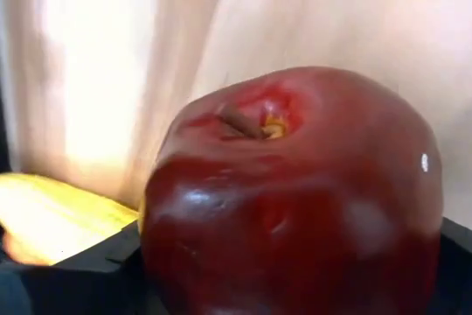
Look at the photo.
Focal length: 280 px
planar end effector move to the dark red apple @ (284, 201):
left: 1 cm, up: 3 cm
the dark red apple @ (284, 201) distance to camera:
6 cm
